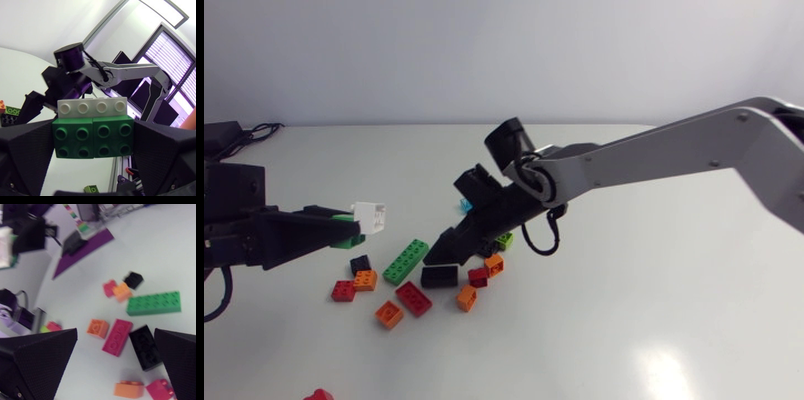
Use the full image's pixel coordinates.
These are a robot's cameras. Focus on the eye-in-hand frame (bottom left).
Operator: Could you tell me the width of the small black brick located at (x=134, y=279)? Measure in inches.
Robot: roughly 1.4 in
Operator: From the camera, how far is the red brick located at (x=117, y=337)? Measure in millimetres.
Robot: The camera is 210 mm from the red brick located at (x=117, y=337).
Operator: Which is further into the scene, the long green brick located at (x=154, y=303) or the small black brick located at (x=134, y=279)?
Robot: The small black brick is further.
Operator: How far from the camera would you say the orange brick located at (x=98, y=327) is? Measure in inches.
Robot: I'd say 9.2 in.
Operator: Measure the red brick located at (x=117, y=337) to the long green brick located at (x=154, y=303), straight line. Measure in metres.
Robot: That's roughly 0.083 m.
